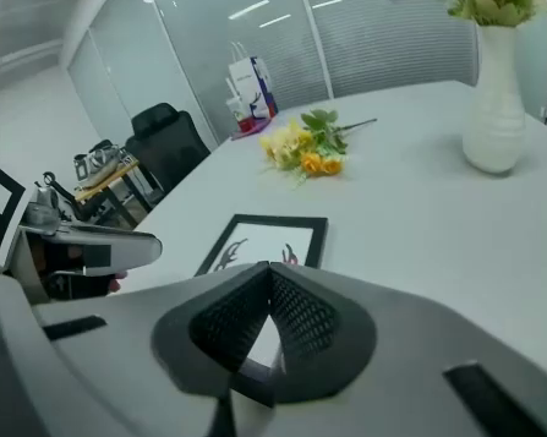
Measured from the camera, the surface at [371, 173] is 0.28 m away.
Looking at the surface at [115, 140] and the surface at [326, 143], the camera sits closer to the surface at [326, 143].
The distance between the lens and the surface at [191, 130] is 1.21 m.
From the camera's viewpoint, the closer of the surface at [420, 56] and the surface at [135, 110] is the surface at [420, 56].
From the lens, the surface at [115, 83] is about 1.36 m away.
